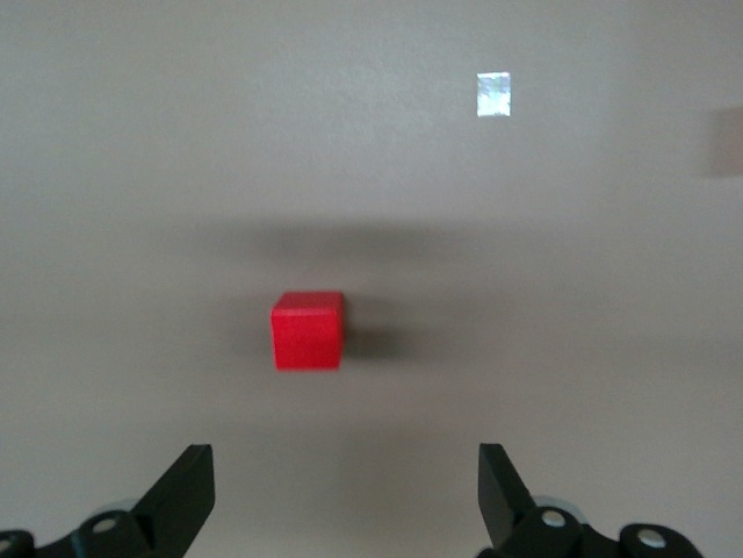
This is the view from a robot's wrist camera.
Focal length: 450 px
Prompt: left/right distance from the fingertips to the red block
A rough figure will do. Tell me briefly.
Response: 4 centimetres left to line up with the red block.

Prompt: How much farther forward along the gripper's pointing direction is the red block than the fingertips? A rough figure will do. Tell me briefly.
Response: Approximately 16 centimetres.

